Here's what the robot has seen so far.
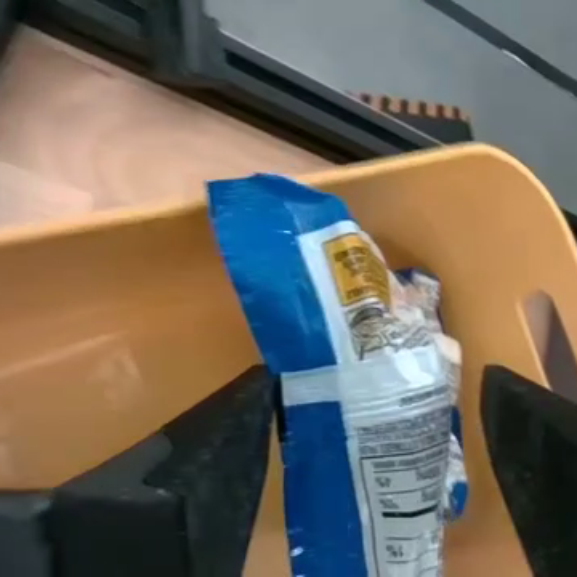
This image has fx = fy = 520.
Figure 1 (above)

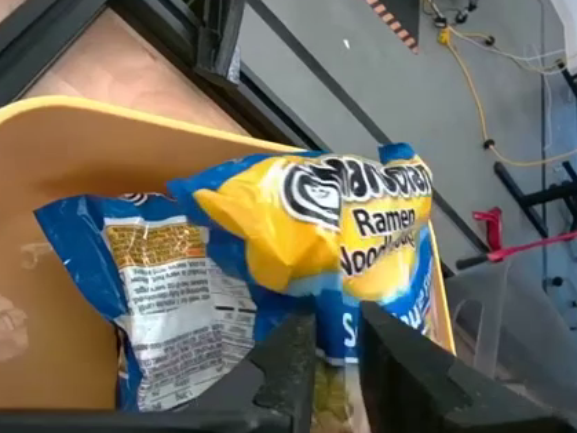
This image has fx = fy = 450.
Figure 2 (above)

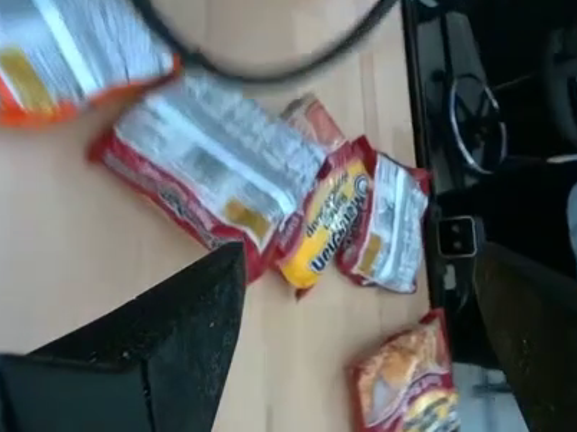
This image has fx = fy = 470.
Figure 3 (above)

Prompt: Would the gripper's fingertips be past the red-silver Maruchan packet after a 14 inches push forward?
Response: yes

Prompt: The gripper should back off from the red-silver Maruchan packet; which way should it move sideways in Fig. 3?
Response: right

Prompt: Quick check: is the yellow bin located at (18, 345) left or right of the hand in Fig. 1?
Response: left

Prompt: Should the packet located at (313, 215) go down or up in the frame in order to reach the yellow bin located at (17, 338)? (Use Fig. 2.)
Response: down

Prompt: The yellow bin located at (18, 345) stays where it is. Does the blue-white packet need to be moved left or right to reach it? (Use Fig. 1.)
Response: left

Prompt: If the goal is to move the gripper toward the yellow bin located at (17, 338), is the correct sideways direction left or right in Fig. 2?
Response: left

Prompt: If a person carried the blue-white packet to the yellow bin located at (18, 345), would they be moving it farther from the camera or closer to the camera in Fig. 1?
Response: farther

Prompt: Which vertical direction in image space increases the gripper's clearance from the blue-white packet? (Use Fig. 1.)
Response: down

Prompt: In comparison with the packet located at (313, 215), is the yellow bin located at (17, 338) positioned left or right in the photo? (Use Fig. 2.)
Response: left

